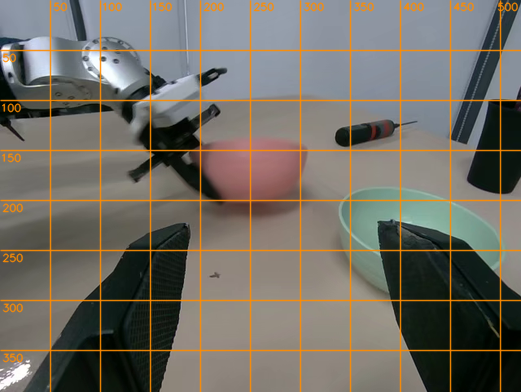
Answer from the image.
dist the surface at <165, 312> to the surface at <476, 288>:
67 mm
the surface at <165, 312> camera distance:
77 mm
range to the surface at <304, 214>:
370 mm
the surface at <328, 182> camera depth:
447 mm
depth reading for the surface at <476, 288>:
61 mm
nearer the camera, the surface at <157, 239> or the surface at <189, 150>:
the surface at <157, 239>
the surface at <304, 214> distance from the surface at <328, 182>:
98 mm
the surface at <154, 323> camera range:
69 mm
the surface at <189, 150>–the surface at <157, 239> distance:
282 mm
